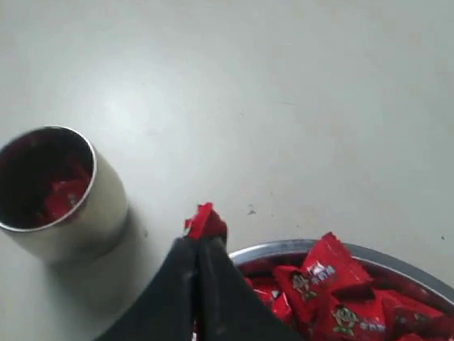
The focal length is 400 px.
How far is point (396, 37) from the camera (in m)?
0.349
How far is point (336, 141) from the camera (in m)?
0.306
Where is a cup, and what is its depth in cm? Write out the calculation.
Position in the image: (51, 192)
Edges: (5, 145), (109, 250)
Span in the image = √((109 − 5)² + (250 − 145)²) = 148 px
Physical span ≈ 9.6 cm
Depth = focal length × physical span / span in the image = 400 × 9.6 / 148 = 25.9 cm
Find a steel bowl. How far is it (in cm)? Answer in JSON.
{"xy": [257, 260], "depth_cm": 23.4}
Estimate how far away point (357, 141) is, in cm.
30.4
